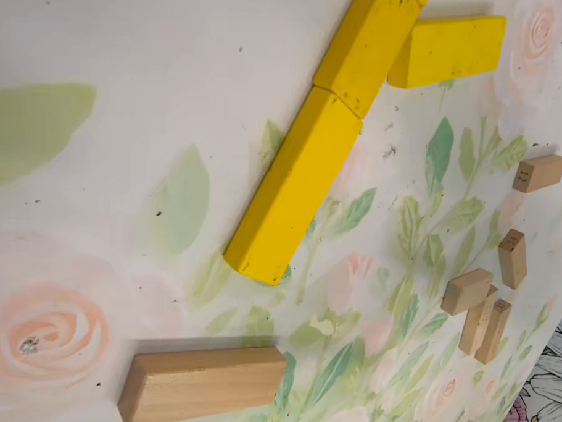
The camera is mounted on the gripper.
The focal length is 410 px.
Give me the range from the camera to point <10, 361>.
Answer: The camera is 165 mm from point <10, 361>.
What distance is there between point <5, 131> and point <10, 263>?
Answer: They're about 44 mm apart.
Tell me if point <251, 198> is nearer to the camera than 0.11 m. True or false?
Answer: false
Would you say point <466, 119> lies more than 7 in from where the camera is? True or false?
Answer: true
